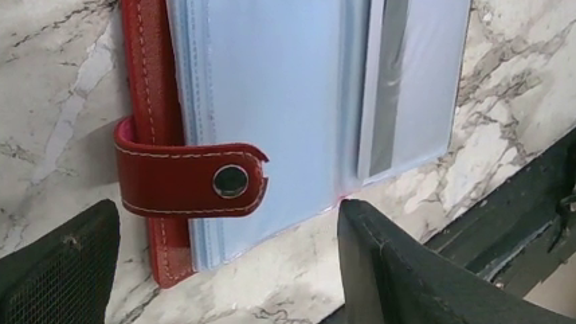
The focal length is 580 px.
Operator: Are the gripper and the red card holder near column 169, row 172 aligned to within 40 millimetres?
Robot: Yes.
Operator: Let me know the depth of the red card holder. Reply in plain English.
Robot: Its depth is about 155 millimetres.
